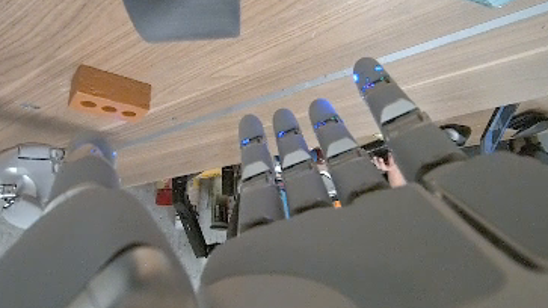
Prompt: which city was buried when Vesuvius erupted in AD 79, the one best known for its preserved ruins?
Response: That was Pompeii, buried under ash and pumice from the eruption.

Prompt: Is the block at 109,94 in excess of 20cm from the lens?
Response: Yes.

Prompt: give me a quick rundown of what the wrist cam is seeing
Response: A grey robot hand with its fingers spread is in front of a wood-grain table, with a few things lying on the tabletop. Beyond the table edge there's a cluttered floor area with dark equipment, and part of a person is visible.

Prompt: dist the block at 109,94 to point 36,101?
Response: Looks like 16.1cm.

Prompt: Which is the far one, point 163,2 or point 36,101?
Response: Point 36,101 is further.

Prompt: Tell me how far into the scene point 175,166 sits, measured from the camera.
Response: It's about 82.8cm away.

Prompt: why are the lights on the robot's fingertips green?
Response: The lights on the fingertips are actually blue, not green.

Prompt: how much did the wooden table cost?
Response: I can't tell what the table cost from a photo.

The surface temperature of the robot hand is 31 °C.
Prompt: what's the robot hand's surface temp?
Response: 31 °C

